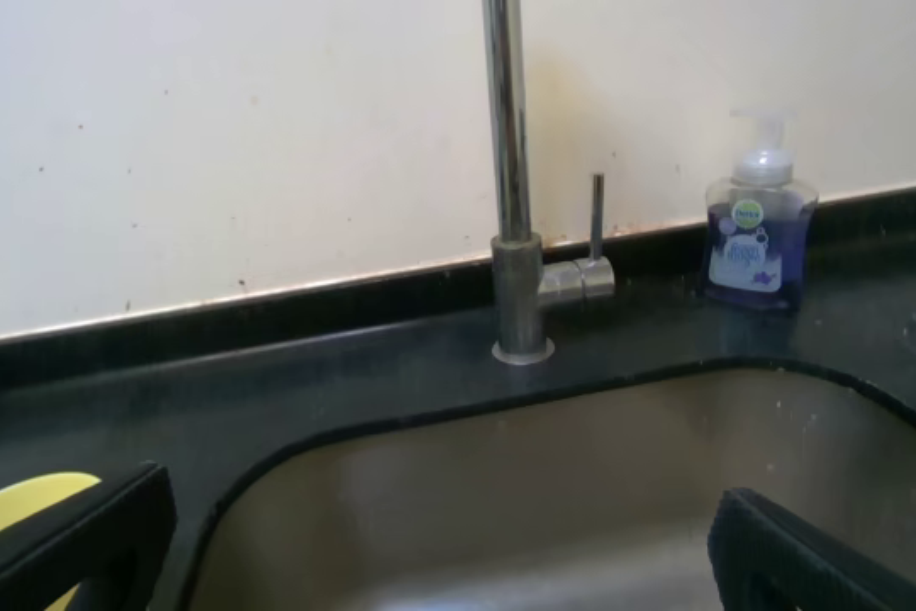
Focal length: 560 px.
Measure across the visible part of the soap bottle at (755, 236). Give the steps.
True span ≈ 17.7 cm
Opposite edges: (744, 304), (775, 113)
Apparent span = √((775 - 744)² + (304 - 113)²) = 193 px
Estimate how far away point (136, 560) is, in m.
0.09
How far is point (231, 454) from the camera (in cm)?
37.8
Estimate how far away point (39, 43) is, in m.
0.41
